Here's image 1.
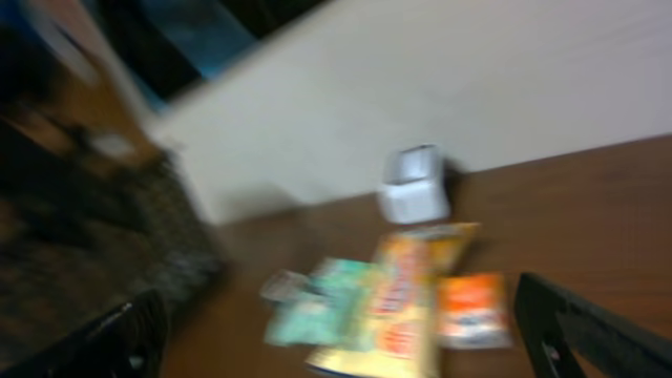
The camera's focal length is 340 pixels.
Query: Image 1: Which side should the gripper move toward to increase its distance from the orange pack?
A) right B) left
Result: B
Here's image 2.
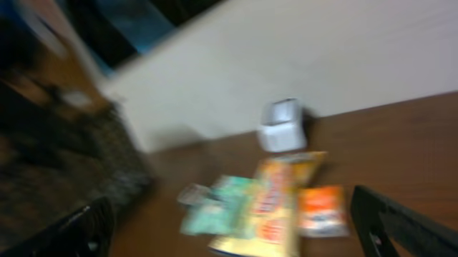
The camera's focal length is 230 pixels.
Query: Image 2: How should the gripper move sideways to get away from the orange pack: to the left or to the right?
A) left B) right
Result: A
